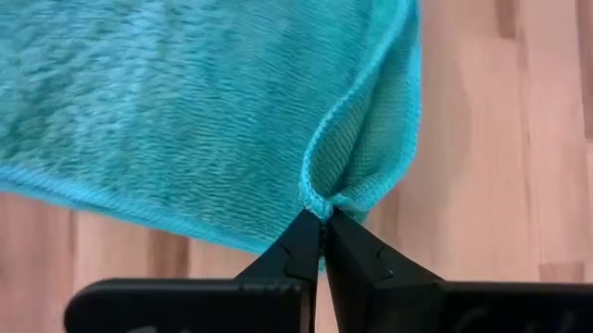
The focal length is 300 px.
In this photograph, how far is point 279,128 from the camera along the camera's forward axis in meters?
0.136

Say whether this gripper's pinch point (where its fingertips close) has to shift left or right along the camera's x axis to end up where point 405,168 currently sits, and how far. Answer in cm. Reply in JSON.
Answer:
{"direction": "right", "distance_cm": 3.3}

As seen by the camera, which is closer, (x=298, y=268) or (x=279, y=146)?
(x=298, y=268)

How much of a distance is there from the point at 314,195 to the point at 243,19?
3.48 inches

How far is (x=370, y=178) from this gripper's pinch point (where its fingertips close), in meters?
0.026

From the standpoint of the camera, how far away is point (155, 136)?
0.128m

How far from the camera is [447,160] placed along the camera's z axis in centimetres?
14.5

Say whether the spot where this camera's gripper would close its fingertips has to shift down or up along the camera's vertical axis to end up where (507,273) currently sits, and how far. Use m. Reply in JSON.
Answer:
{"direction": "down", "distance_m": 0.032}

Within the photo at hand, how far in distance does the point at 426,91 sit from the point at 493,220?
0.071 metres

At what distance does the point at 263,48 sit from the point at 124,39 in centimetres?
6.0

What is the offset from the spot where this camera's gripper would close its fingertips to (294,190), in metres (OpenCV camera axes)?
(-0.012, -0.010, 0.024)

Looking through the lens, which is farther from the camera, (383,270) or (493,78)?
(493,78)

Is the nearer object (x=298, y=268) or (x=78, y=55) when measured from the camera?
(x=298, y=268)

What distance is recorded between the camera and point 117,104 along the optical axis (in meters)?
0.127

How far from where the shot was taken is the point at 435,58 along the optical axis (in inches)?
5.84

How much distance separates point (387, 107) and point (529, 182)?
88 mm

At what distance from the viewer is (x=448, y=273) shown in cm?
14.0

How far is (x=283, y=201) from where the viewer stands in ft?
0.438

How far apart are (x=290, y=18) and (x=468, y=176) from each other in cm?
11.4

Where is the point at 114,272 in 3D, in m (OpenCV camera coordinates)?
(-0.080, 0.044, 0.128)

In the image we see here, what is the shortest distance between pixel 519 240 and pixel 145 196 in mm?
177

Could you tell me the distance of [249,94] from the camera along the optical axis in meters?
0.134

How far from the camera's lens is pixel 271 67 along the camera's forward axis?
137mm

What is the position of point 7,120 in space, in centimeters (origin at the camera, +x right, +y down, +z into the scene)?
(-11.7, -2.0, 11.9)

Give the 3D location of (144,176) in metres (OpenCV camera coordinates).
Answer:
(-0.066, 0.003, 0.127)
